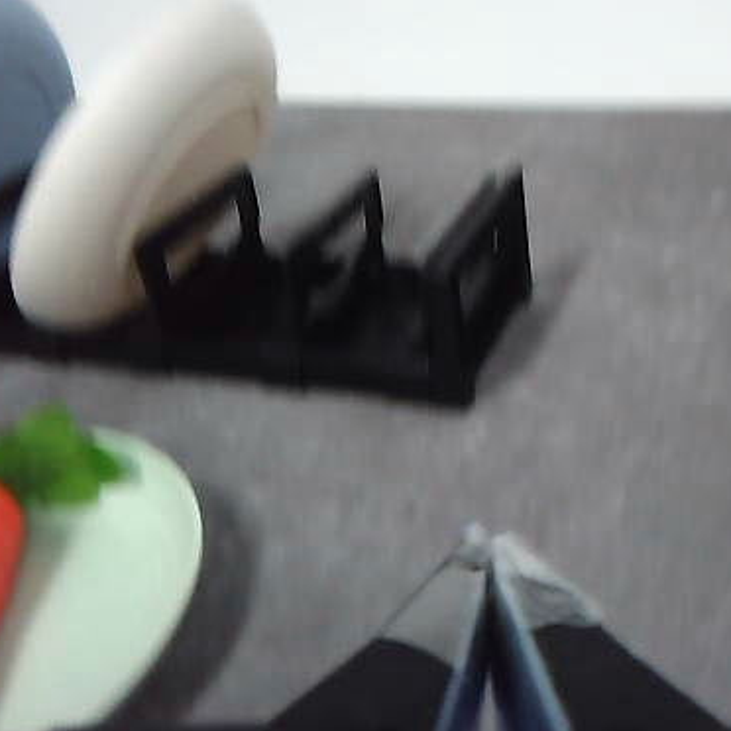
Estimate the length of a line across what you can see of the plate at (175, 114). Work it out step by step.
Real span ~ 17.9 cm
Edges: (24, 312), (252, 14)
Span in the image = sqrt((252 - 24)**2 + (312 - 14)**2) = 375 px
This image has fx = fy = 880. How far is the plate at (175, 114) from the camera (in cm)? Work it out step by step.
Depth = focal length * real span / span in the image = 880 * 17.9 / 375 = 42.0 cm
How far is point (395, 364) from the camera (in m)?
0.421
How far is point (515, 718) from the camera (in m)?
0.104
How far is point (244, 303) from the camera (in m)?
0.503
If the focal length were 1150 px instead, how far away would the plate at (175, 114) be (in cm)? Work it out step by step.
Depth = focal length * real span / span in the image = 1150 * 17.9 / 375 = 54.9 cm
